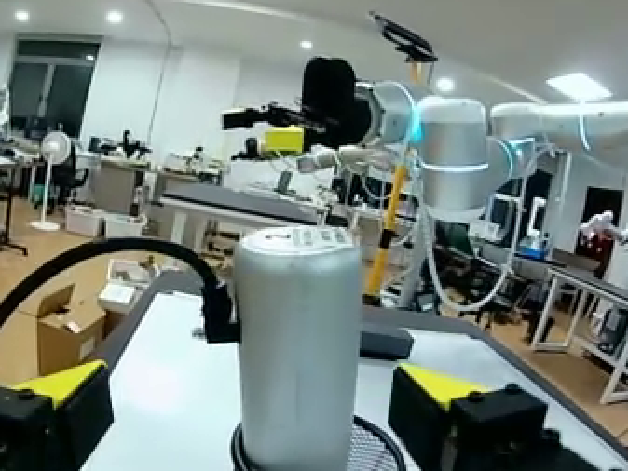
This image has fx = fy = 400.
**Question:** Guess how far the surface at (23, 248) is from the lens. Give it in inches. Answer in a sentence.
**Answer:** The surface at (23, 248) has a depth from the camera of 99 in.

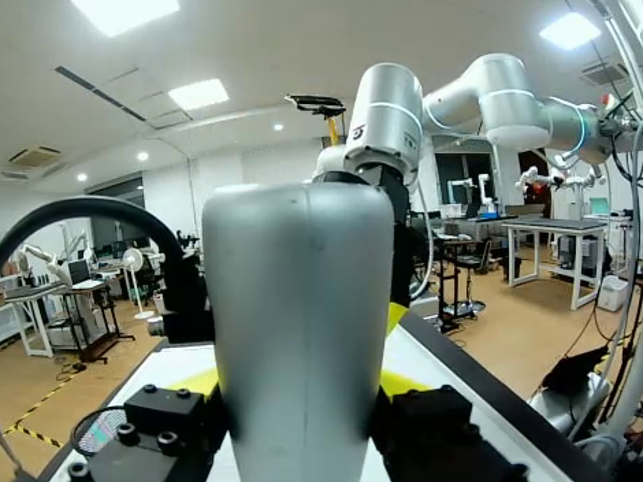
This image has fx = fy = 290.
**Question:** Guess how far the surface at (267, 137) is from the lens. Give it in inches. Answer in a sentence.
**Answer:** The surface at (267, 137) has a depth from the camera of 191 in.

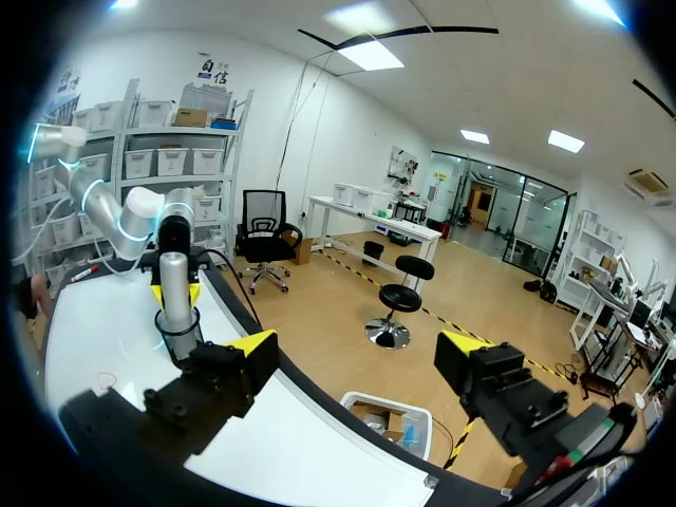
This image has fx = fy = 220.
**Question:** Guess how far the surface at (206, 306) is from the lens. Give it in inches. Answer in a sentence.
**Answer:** The surface at (206, 306) has a depth from the camera of 18 in.

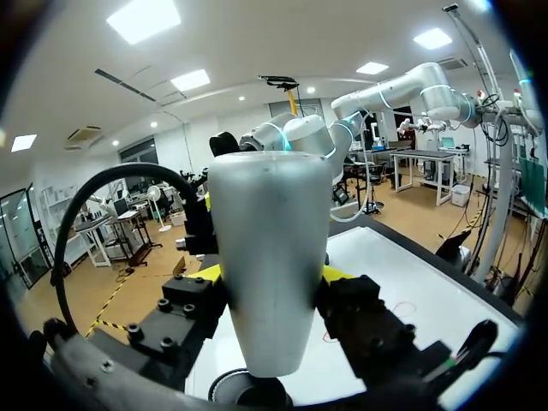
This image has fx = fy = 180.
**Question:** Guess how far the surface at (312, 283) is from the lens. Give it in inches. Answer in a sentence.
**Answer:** The surface at (312, 283) has a depth from the camera of 3 in.

